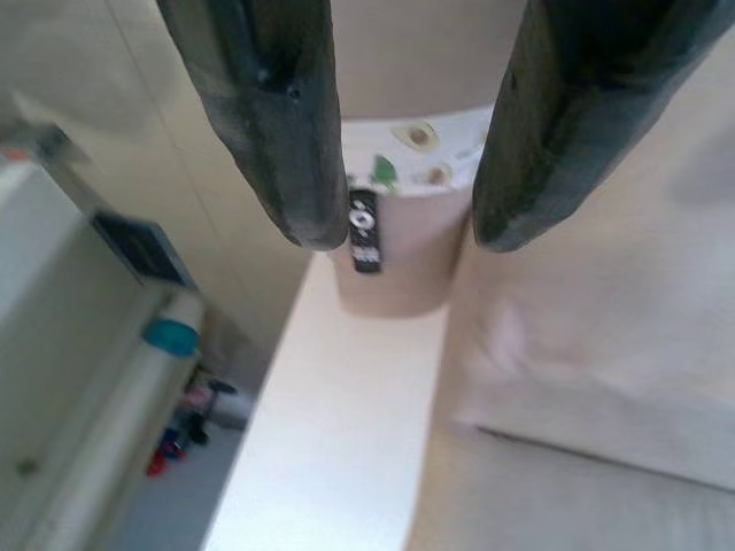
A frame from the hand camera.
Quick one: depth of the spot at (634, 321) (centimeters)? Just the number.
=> 60.6
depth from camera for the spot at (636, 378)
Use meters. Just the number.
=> 0.594
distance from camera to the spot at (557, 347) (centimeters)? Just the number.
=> 60.6
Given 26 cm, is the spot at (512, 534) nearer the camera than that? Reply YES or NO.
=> NO
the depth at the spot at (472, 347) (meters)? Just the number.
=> 0.616
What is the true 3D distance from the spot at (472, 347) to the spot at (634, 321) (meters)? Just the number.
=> 0.211
